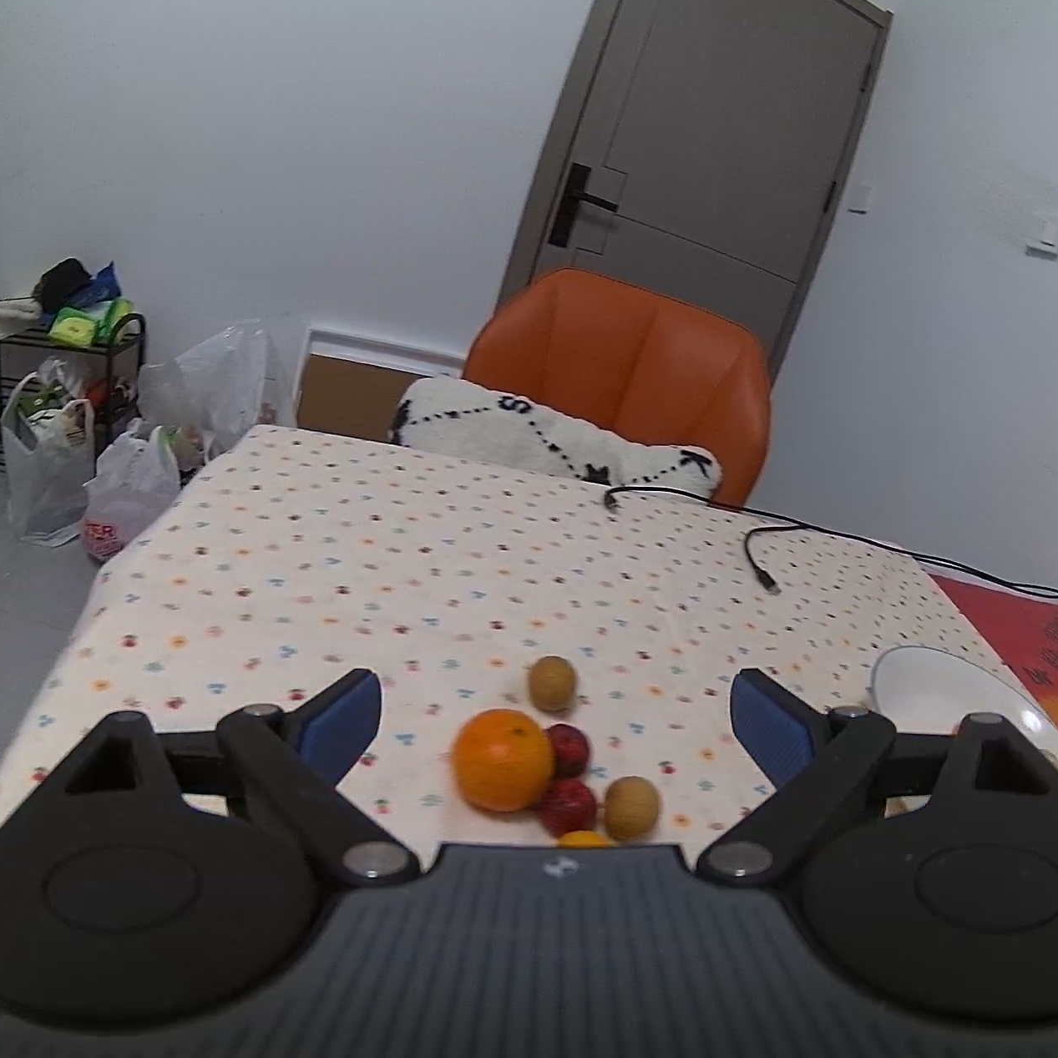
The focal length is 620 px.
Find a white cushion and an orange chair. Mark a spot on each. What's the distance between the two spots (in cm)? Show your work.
White cushion: pixel (549, 437), depth ≈ 86.8 cm
Orange chair: pixel (632, 366), depth ≈ 96.4 cm
Gap across the image ≈ 18.5 cm
Depth gap = 96.4 - 86.8 = 9.6 cm
Distance = sqrt(gap across the image^2 + depth gap^2) = sqrt(18.5^2 + 9.6^2) = 20.8 cm
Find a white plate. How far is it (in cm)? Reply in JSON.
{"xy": [924, 683], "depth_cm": 37.3}
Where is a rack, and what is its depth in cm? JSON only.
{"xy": [59, 340], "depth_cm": 116.8}
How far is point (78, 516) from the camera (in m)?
1.236
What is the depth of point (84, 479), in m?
1.203
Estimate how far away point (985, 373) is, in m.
1.043
